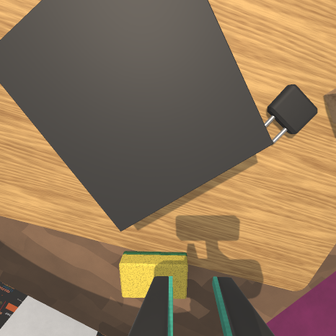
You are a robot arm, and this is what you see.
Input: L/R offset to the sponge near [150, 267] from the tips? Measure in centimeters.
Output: Probably 3.5 cm to the left.
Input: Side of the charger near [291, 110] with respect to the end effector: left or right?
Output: From what I can see, right.
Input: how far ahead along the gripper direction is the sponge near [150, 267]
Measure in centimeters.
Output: 13.2 cm along the approach axis.
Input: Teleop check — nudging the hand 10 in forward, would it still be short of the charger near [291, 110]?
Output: No.
